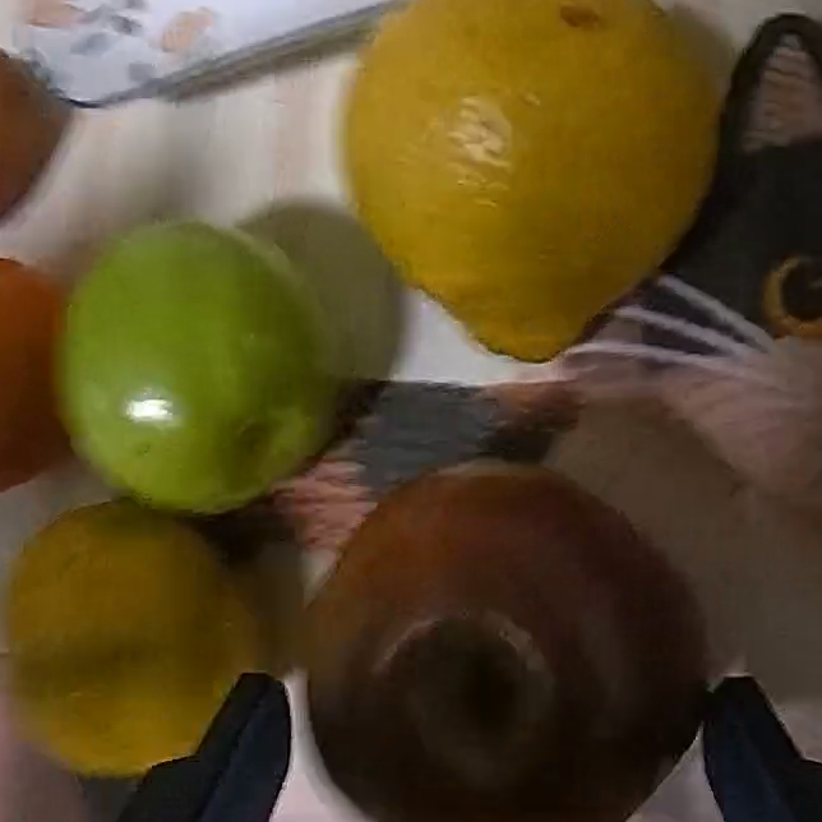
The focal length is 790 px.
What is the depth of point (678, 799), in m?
0.141
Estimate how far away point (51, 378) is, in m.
0.174
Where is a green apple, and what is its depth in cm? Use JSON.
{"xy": [194, 366], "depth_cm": 12.9}
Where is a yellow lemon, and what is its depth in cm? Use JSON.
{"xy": [526, 149], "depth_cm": 10.0}
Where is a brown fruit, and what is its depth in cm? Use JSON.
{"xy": [500, 660], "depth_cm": 9.5}
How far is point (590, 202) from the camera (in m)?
0.105
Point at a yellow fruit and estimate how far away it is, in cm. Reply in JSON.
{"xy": [124, 635], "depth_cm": 13.7}
